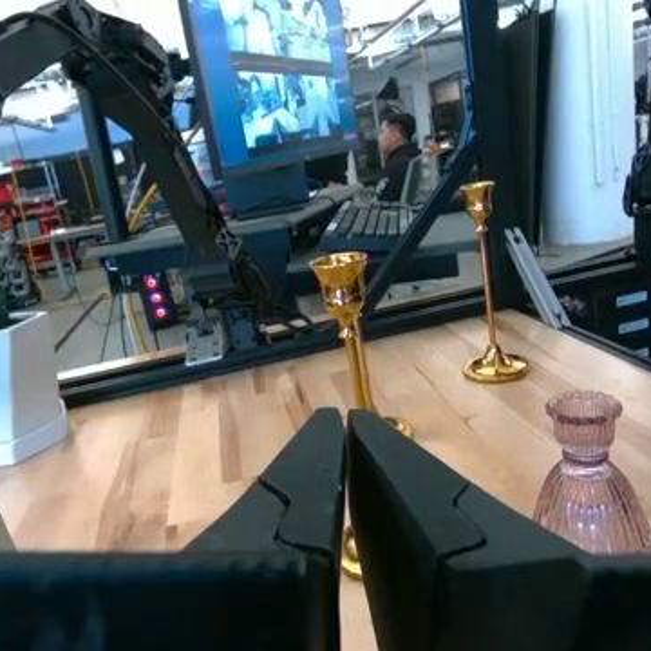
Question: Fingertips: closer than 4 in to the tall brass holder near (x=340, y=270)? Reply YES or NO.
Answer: NO

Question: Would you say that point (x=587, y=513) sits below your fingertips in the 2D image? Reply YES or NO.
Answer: YES

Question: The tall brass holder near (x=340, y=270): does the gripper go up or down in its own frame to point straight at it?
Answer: down

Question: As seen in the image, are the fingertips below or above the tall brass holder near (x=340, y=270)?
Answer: below

